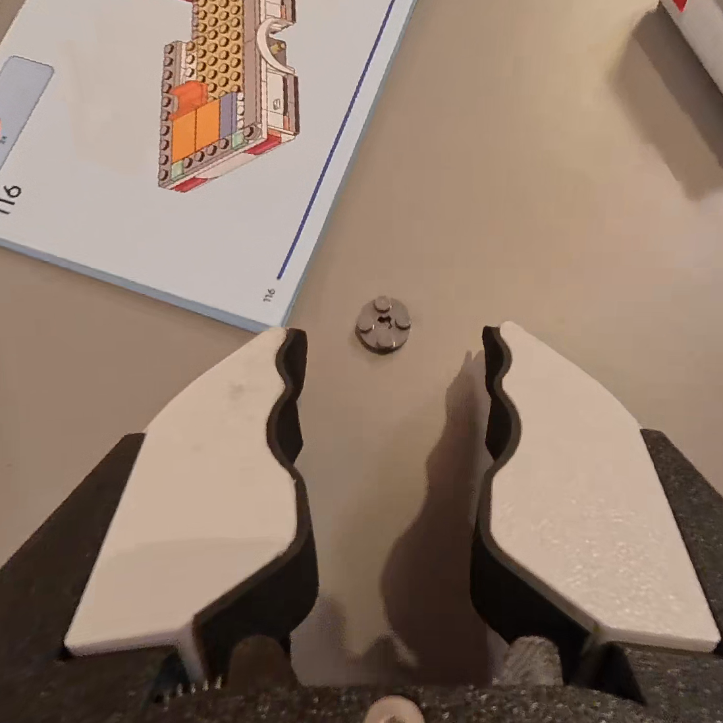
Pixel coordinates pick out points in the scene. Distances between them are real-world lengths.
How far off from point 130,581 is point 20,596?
0.042 feet

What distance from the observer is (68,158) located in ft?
0.586

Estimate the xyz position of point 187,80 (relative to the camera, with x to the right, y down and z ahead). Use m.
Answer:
(-0.056, -0.092, 0.181)

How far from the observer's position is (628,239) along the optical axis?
0.158m

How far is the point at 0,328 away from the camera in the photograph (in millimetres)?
170

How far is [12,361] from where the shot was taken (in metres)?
0.167

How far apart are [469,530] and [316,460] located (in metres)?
0.047

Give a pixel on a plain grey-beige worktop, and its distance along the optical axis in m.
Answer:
(552, 217), 0.162 m

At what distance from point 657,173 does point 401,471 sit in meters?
0.123

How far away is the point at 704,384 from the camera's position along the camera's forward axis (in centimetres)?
14.6

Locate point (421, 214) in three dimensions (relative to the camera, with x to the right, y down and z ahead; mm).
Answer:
(20, -46, 166)

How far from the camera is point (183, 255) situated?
167 mm

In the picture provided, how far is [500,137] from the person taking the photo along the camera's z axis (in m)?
0.170

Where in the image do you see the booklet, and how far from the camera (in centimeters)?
(189, 45), 18.4 centimeters

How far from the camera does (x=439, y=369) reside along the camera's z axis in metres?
0.155
